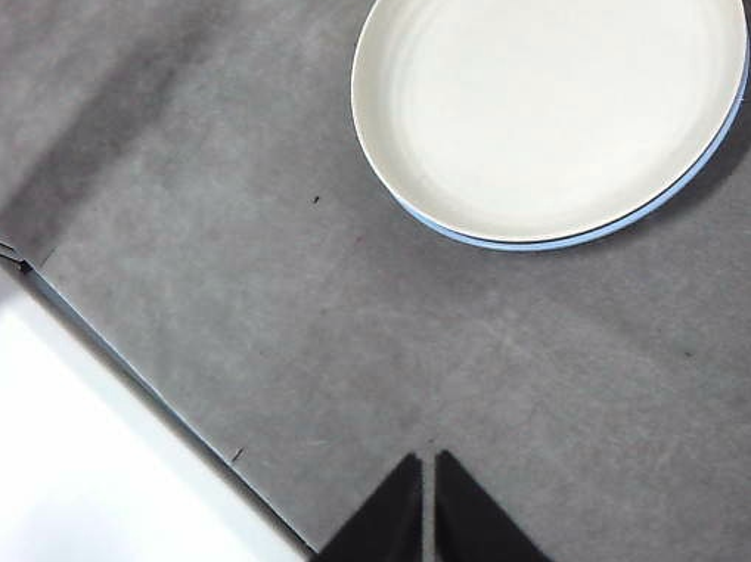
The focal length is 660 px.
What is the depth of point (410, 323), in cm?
36.2
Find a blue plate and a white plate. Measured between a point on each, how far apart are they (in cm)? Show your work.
Blue plate: pixel (589, 236), depth: about 32.4 cm
White plate: pixel (549, 98), depth: about 36.7 cm
Difference across the image: about 8.2 cm
Depth difference = 36.7 - 32.4 = 4.3 cm
Total distance = sqrt(difference across the image^2 + depth difference^2) = sqrt(8.2^2 + 4.3^2) = 9.3 cm
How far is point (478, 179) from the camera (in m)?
0.365
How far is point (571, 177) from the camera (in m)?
0.347
